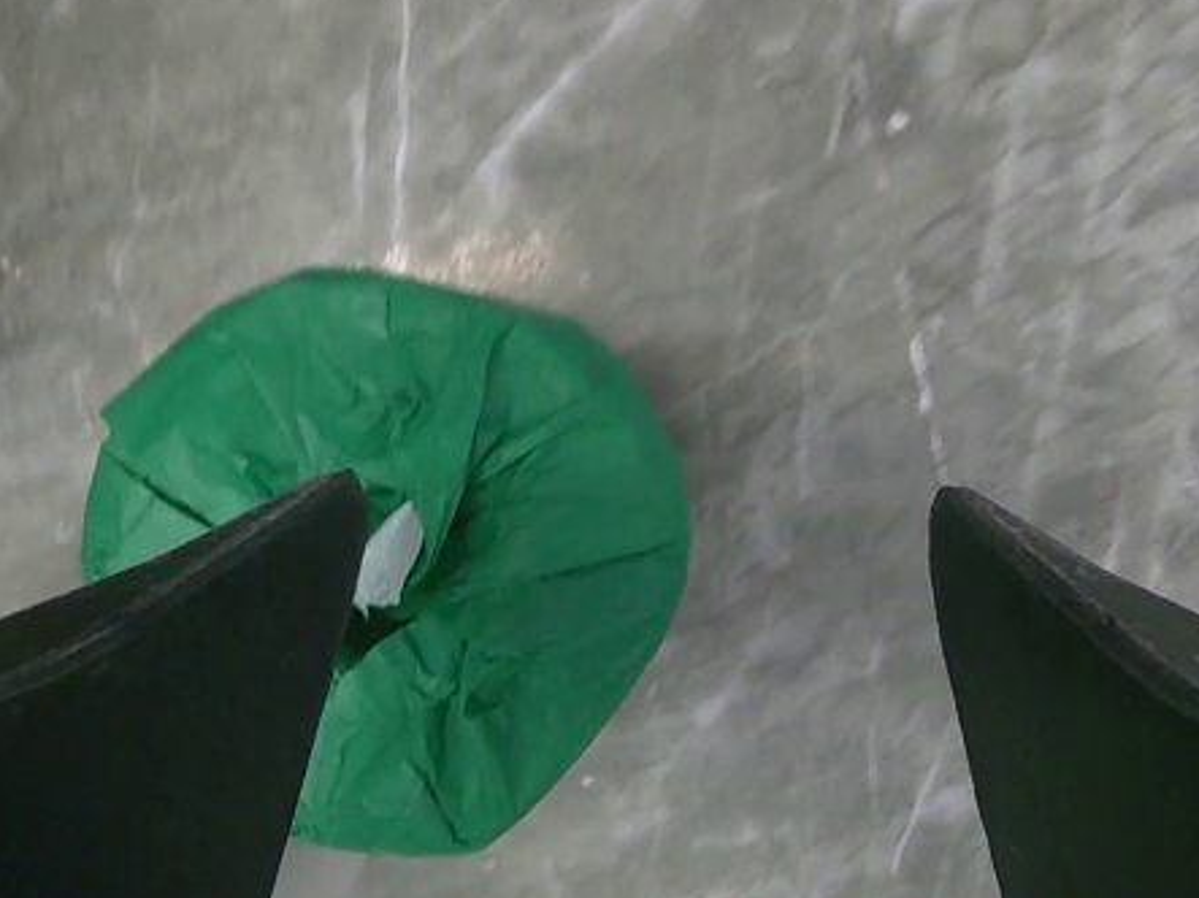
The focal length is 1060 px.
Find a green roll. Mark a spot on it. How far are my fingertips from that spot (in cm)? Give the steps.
Where the fingertips would meet: pixel (641, 503), depth ~ 14.9 cm
Green roll: pixel (474, 507), depth ~ 19.5 cm
Ahead = object depth - fingertip depth = 19.5 - 14.9 = 4.6 cm
Right of the fingertips ~ -3.2 cm
Down from the fingertips ~ 0.6 cm
Total distance = sqrt(ahead**2 + right**2 + down**2) = sqrt(4.6**2 + (-3.2)**2 + 0.6**2) = 5.6 cm
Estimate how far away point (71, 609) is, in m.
0.10
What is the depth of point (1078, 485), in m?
0.32
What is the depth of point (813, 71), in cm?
31.6
